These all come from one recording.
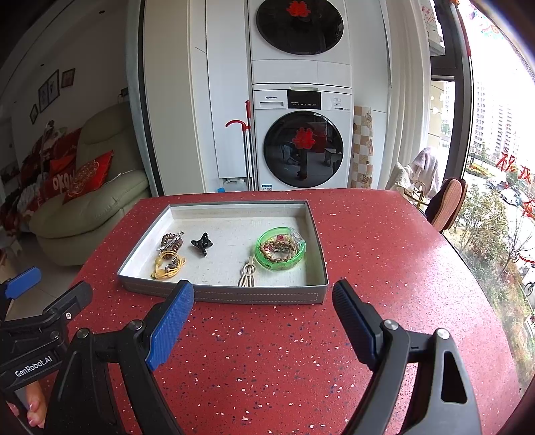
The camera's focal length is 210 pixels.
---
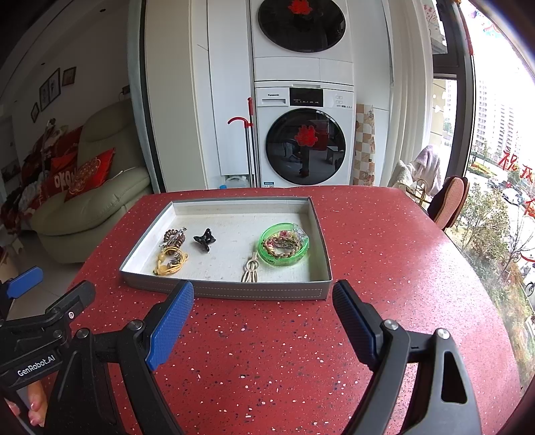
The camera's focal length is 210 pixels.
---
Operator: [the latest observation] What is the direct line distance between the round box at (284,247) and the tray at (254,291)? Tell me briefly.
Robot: About 0.097m apart.
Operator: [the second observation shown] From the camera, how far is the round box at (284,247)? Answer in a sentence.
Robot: I'd say 0.308m.
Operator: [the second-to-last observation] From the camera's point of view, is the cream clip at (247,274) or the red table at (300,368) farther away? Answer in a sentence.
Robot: It would be the cream clip.
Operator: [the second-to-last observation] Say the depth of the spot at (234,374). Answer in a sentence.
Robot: I'd estimate 0.171m.
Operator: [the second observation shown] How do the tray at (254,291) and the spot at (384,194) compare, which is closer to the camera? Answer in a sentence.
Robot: It looks like the tray at (254,291) is nearer.
